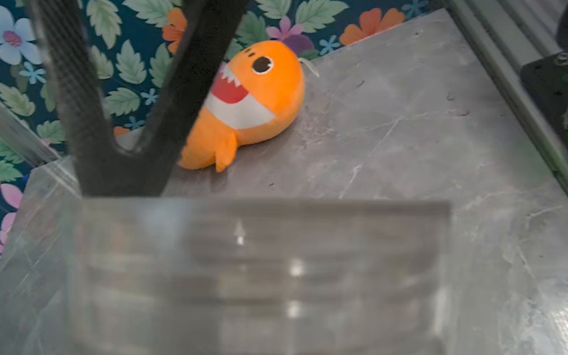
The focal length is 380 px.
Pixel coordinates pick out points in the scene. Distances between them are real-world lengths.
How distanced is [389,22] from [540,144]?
297 millimetres

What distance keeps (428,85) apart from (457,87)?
3.3cm

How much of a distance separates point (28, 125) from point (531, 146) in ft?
2.44

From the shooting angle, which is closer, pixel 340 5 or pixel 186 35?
pixel 186 35

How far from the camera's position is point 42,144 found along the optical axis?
672 millimetres

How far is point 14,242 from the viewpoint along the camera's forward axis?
22.24 inches

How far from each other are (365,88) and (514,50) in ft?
0.55

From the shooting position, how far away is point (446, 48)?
1.697ft

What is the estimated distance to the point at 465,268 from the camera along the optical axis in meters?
0.34

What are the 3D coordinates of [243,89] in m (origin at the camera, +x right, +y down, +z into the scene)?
(-0.048, -0.092, 0.437)

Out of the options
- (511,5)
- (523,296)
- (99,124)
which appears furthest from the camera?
(511,5)

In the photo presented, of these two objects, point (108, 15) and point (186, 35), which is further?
point (108, 15)

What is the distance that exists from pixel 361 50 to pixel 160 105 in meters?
0.51

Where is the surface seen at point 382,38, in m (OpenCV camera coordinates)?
(0.138, -0.183, 0.571)

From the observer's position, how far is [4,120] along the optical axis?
619 mm

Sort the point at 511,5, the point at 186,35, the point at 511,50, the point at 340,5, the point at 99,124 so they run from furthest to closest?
the point at 340,5 → the point at 511,5 → the point at 511,50 → the point at 186,35 → the point at 99,124

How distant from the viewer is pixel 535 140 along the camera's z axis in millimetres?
399

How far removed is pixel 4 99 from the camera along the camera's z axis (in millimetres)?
610

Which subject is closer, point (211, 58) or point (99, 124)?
point (99, 124)

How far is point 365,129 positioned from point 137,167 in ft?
1.32

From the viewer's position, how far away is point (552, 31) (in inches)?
18.26

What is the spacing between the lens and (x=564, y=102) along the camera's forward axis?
15.48 inches

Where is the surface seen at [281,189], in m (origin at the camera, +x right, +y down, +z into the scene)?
(-0.005, 0.016, 0.458)
